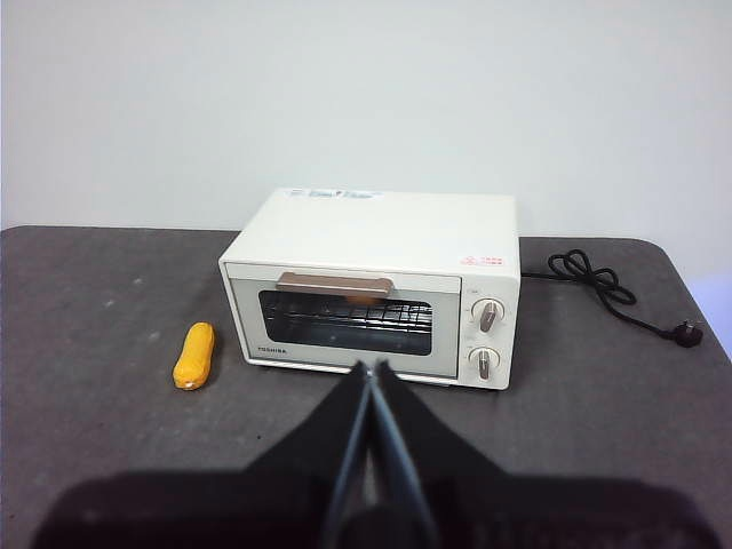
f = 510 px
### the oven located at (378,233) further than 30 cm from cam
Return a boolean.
True

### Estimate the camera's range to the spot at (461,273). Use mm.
572

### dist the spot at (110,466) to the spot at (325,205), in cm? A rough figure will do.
42

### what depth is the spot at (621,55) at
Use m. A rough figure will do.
0.83

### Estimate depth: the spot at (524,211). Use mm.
1001

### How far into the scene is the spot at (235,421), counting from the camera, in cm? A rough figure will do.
66

